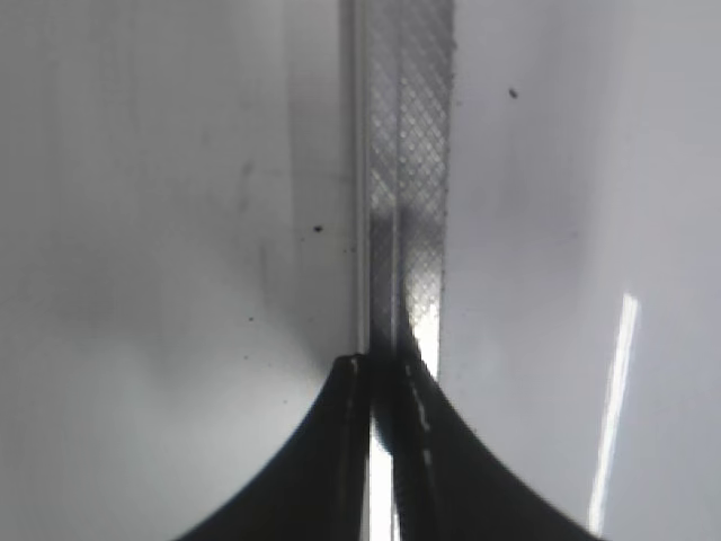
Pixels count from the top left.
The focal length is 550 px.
Q1. Need depth of the surface at (x=473, y=322) from the camera.
A1. The scene depth at the surface at (x=473, y=322) is 4.4 in.

Q2. What's the distance to the surface at (x=305, y=237) from the camera position?
A2. The scene depth at the surface at (x=305, y=237) is 4.0 in.

Q3. Estimate the distance between the camera and the surface at (x=388, y=257).
A3. From the lens, the surface at (x=388, y=257) is about 4.0 in away.

Q4. How far into the scene is the surface at (x=272, y=148), counting from the camera?
A4. The estimated depth of the surface at (x=272, y=148) from the camera is 3.7 in.

Q5. If you measured straight from the surface at (x=272, y=148) to the surface at (x=319, y=126) with a ruler, what would you get?
A5. The direct distance between the surface at (x=272, y=148) and the surface at (x=319, y=126) works out to 0.4 in.

Q6. How far apart, point to point, are the surface at (x=388, y=257) and the surface at (x=305, y=237)?
A6. The segment joining the surface at (x=388, y=257) and the surface at (x=305, y=237) has a length of 0.6 in.

